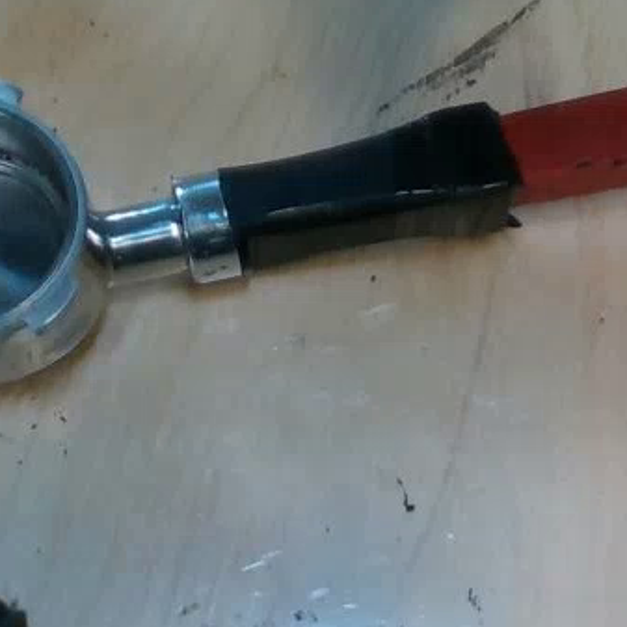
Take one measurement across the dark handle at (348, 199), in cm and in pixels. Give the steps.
True span ≈ 7.0 cm
Opposite edges: (232, 229), (512, 159)
Span in the image = √((512 − 232)² + (229 − 159)²) = 289 px
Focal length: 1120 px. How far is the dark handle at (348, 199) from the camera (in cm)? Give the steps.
Depth = focal length × true span ÷ span in the image = 1120 × 7.0 ÷ 289 = 27.1 cm
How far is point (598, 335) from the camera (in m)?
0.29
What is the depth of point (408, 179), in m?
0.27
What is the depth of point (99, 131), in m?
0.30
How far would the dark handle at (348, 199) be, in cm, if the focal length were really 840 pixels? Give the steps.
Depth = focal length × true span ÷ span in the image = 840 × 7.0 ÷ 289 = 20.3 cm
